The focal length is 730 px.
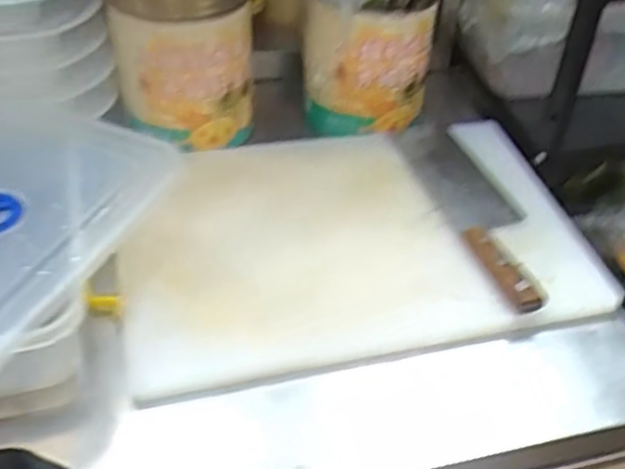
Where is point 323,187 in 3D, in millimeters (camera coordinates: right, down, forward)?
(12, -51, 807)

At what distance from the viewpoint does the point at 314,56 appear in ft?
2.80

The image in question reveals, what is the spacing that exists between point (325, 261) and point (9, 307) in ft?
0.95

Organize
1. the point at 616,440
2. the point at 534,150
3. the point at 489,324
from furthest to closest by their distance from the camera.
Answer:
the point at 534,150, the point at 489,324, the point at 616,440

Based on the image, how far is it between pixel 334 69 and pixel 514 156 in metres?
0.25

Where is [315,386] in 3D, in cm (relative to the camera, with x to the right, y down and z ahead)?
(0.3, 13.9, 66.3)

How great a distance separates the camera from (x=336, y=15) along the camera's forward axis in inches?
32.51

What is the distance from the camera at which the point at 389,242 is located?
0.74 metres

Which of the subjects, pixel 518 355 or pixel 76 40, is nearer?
pixel 518 355

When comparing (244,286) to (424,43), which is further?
(424,43)

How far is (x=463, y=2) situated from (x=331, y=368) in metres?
0.57

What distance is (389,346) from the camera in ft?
2.25

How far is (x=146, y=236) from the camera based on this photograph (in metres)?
0.74

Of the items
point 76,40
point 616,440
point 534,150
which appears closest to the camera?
point 616,440

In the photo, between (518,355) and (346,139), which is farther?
(346,139)

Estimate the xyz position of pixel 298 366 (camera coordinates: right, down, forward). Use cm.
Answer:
(-1.3, 12.0, 66.7)

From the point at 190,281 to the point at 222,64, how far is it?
10.03 inches

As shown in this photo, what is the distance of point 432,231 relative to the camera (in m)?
0.76

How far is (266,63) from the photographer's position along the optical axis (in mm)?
1007

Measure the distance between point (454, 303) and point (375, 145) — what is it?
257mm

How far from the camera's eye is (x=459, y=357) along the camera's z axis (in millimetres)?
686

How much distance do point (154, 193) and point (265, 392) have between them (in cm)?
20.1

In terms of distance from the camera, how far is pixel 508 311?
694mm
